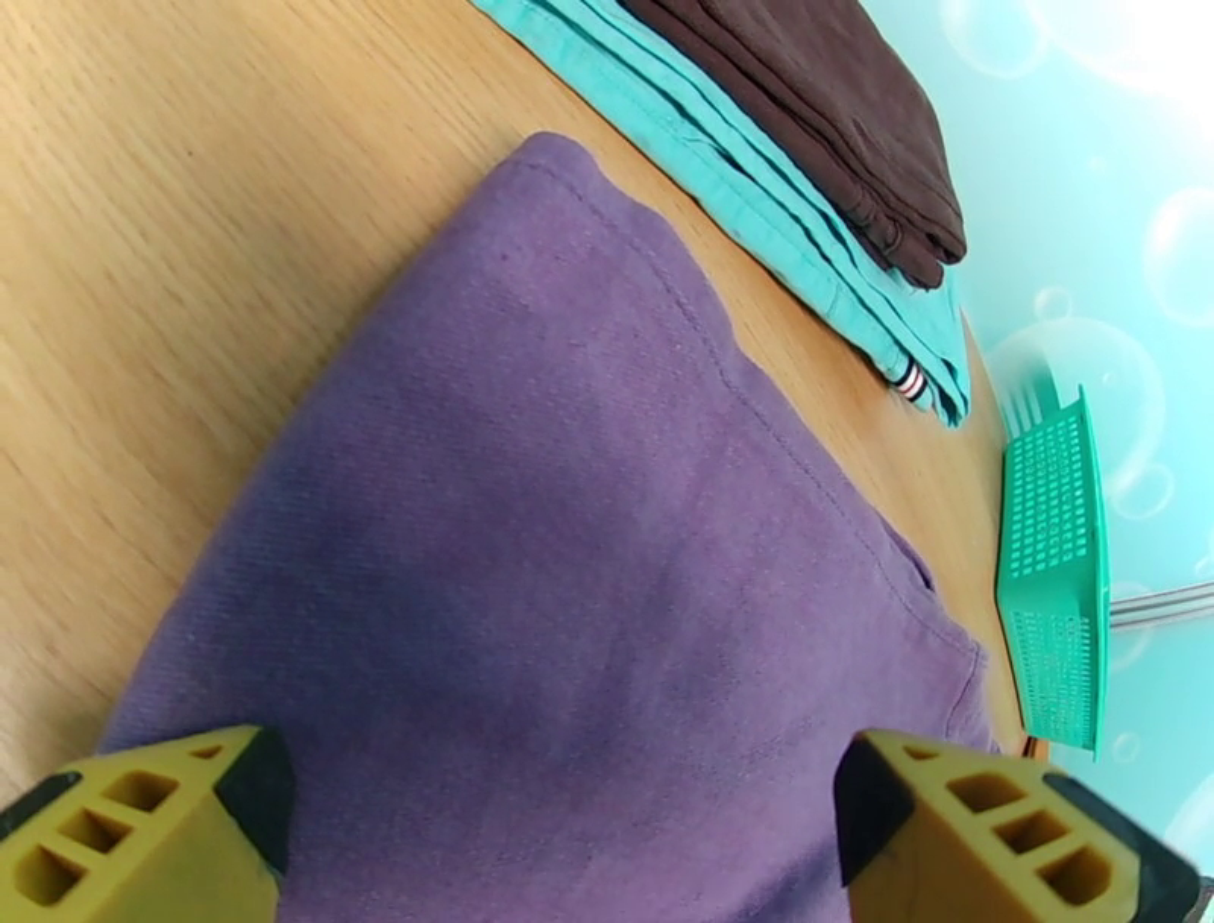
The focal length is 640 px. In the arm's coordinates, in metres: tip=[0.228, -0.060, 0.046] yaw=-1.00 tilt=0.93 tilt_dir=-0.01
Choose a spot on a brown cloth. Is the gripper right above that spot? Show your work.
Brown cloth: at (811, 69)
Where the gripper would land: (473, 746)
Gap right in the picture ≈ 0.114 m
Gap up in the picture ≈ 0.236 m
Picture right, in the arm's axes = (cos(yaw), sin(yaw)) = (cos(-1.00), sin(-1.00)) = (0.540, -0.841)
Picture up, in the arm's axes = (-sin(yaw), cos(yaw)) = (0.841, 0.540)
Move = gap right * picture right + gap up * picture up = 0.114 * (0.540, -0.841) + 0.236 * (0.841, 0.540) = (0.260, 0.032) m
Goal = tip + move = (0.228, -0.060) + (0.260, 0.032) = (0.488, -0.028) m
Length of the move = sqrt(0.260^2 + 0.032^2) = 0.262 m
Lined up (within 0.02 m)? 0.262 >= 0.02, so no
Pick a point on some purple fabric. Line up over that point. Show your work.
Purple fabric: at (562, 611)
Where the gripper would land: (473, 746)
Gap right in the picture ≈ 0.022 m
Gap up in the picture ≈ 0.029 m
Picture right, in the arm's axes = (cos(yaw), sin(yaw)) = (cos(-1.00), sin(-1.00)) = (0.540, -0.841)
Picture up, in the arm's axes = (-sin(yaw), cos(yaw)) = (0.841, 0.540)
Move = gap right * picture right + gap up * picture up = 0.022 * (0.540, -0.841) + 0.029 * (0.841, 0.540) = (0.036, -0.003) m
Goal = tip + move = (0.228, -0.060) + (0.036, -0.003) = (0.264, -0.063) m
Length of the move = sqrt(0.036^2 + (-0.003)^2) = 0.036 m
Lined up to begin with (within 0.02 m)? 0.036 >= 0.02, so no
